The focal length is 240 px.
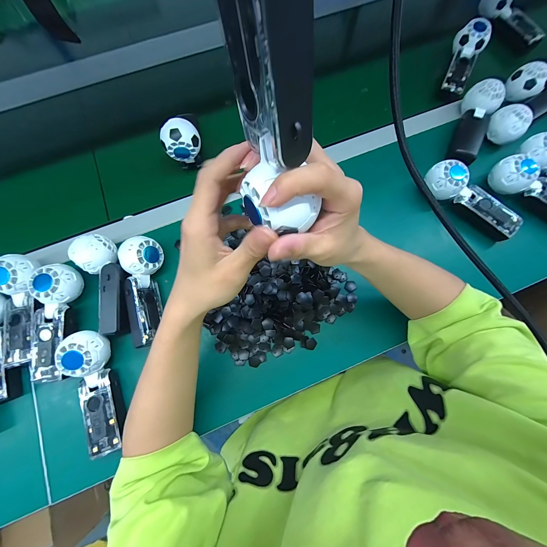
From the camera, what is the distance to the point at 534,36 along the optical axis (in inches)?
21.05

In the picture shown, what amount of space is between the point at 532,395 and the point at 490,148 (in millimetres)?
522

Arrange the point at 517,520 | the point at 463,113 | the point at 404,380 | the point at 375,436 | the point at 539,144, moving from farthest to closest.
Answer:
the point at 463,113 → the point at 539,144 → the point at 404,380 → the point at 375,436 → the point at 517,520

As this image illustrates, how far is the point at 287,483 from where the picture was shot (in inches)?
12.36

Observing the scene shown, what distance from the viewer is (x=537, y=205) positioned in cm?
43.2

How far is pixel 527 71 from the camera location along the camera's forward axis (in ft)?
1.549

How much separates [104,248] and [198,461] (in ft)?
1.083

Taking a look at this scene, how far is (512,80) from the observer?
1.603 ft

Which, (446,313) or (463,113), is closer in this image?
(446,313)

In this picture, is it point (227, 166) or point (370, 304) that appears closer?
point (227, 166)

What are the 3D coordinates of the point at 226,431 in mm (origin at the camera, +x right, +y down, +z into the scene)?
(-100, 336, 511)

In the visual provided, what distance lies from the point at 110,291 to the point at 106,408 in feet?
0.544

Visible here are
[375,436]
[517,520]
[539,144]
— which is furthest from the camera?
[539,144]

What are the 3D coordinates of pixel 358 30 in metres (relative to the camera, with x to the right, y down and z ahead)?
(0.369, -1.063, 1.046)

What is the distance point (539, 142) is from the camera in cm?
42.6

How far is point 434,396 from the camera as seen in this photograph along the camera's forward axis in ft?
0.959

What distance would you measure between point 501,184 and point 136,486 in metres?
0.697

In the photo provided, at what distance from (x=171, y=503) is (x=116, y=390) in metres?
0.187

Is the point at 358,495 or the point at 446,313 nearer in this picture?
the point at 358,495

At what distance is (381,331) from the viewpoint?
44.5cm

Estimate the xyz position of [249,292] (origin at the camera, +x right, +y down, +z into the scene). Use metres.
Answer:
(-0.038, 0.030, 0.385)

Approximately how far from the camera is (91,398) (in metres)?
0.336

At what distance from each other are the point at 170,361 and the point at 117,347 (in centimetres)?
20.8
